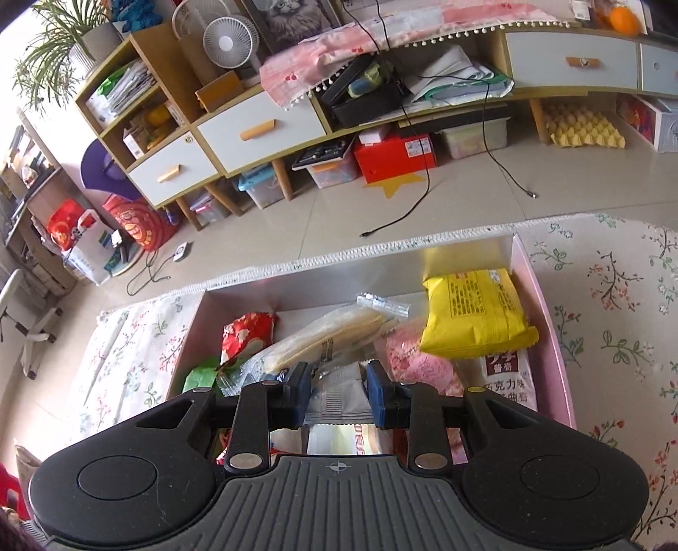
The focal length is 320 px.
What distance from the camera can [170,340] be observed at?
0.311 meters

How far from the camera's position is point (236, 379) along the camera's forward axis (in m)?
0.191

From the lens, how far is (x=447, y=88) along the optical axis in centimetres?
65.5

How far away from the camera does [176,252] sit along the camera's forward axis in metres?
1.164

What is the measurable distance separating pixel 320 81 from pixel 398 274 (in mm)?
713

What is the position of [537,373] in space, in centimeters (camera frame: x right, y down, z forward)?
(11.2, 4.5, 15.0)

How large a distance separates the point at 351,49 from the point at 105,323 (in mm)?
795

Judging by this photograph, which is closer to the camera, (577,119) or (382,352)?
(382,352)

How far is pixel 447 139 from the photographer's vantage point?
80.5cm

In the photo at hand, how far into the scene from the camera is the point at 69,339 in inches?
51.14

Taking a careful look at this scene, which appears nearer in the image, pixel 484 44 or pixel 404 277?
pixel 404 277

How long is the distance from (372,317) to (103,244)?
69.37 inches

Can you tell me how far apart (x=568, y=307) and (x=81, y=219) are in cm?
182.2

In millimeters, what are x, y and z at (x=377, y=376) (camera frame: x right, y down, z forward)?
(13, 29, 109)

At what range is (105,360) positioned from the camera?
344 millimetres

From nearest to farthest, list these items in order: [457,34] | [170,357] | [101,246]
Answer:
[170,357], [457,34], [101,246]

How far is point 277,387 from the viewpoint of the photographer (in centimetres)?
9.6

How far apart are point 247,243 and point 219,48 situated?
65.9 cm

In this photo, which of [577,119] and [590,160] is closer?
[590,160]

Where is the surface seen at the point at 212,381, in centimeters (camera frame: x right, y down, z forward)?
(-8.3, 5.8, 19.1)

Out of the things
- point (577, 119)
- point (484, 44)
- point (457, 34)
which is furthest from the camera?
point (577, 119)

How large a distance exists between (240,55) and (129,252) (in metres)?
1.159

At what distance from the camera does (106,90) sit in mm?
665
